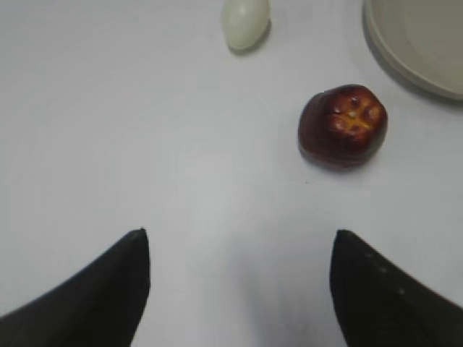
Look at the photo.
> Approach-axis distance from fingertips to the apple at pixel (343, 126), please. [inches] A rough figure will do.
6
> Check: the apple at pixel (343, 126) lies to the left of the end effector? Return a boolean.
false
